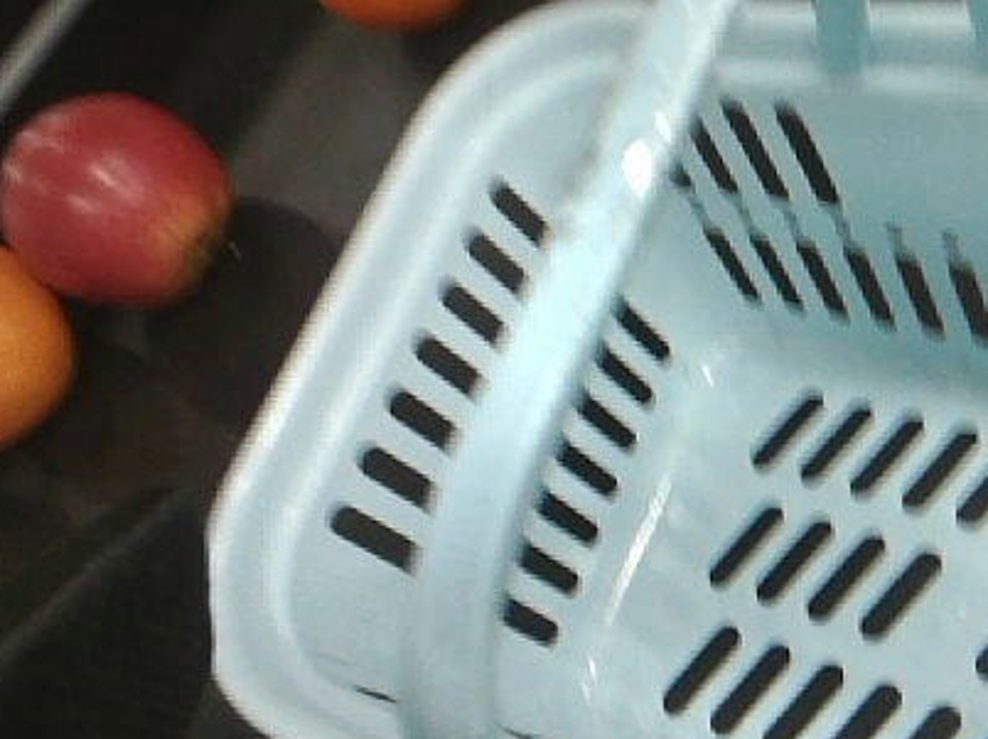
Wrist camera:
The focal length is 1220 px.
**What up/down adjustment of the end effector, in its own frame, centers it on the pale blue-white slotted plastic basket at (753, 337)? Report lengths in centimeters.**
10.9 cm down.

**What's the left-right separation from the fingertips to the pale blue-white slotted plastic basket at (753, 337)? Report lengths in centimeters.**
3.5 cm right.

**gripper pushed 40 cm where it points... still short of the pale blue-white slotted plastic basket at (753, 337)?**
No.

